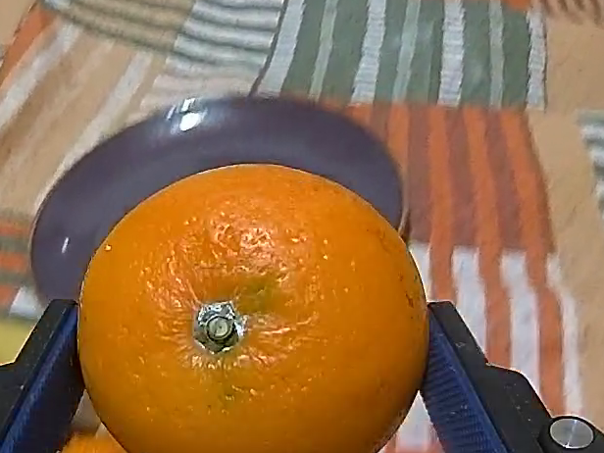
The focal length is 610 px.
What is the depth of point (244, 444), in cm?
8.8
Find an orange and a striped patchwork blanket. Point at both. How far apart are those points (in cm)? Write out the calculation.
Orange: pixel (251, 309), depth ≈ 9.2 cm
Striped patchwork blanket: pixel (588, 228), depth ≈ 28.0 cm
Offset in the image plane ≈ 17.8 cm
Depth offset = 28.0 − 9.2 = 18.8 cm
Total distance = √(offset in the image plane² + depth offset²) = √(17.8² + 18.8²) = 25.9 cm
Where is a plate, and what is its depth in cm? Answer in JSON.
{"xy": [196, 136], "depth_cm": 35.8}
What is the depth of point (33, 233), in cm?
30.7
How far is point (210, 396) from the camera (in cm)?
8.9
